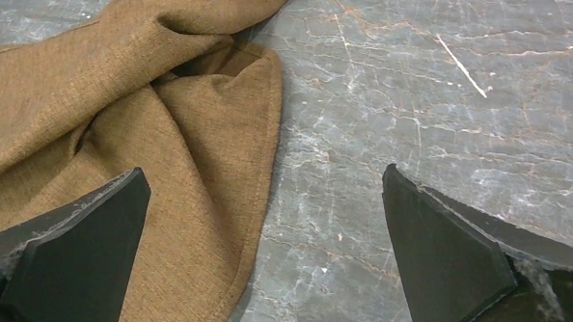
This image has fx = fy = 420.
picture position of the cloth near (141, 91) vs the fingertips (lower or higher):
Higher.
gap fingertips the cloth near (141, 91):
17cm.
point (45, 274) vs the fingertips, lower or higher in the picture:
Lower.
